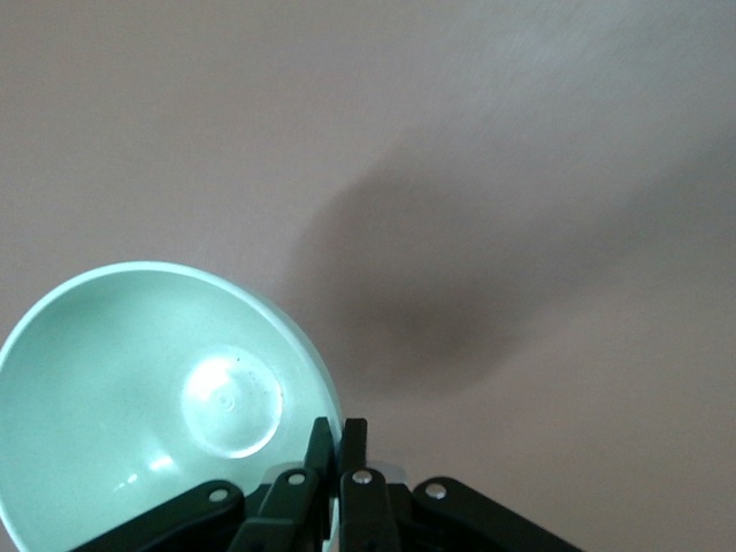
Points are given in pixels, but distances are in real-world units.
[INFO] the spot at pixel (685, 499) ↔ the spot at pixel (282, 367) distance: 24.8 cm
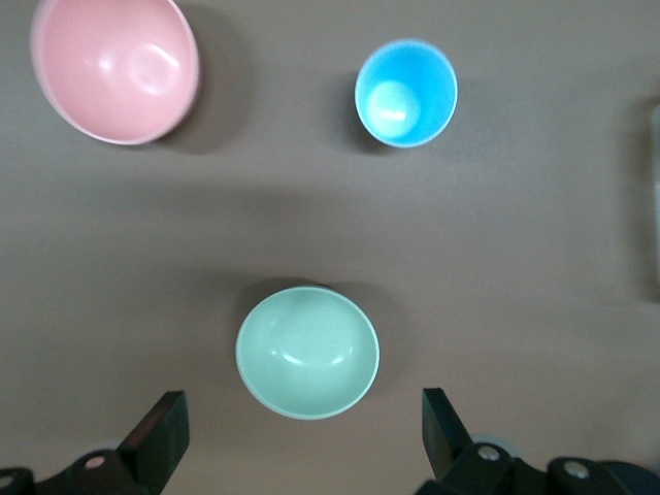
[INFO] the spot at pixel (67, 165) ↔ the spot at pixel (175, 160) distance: 11.2 cm
